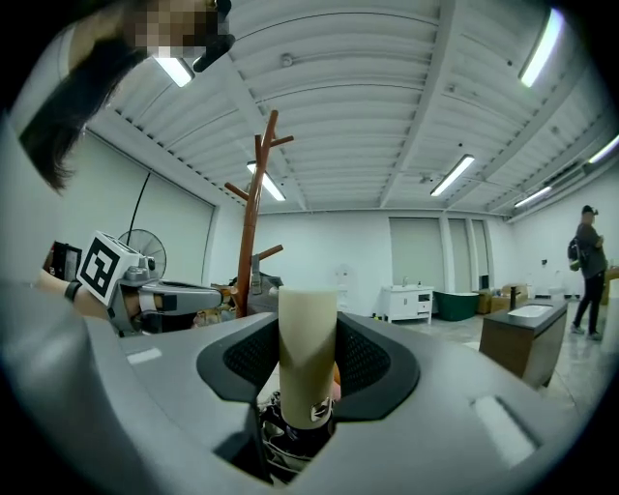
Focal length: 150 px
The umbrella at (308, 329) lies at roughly 0.2ft from the camera.
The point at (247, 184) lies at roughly 9.7ft from the camera.
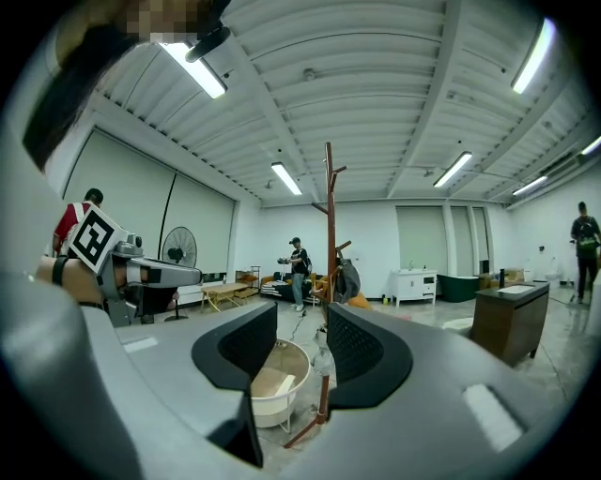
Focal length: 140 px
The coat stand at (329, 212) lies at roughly 2.0ft from the camera.
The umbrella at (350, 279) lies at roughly 1.7ft from the camera.
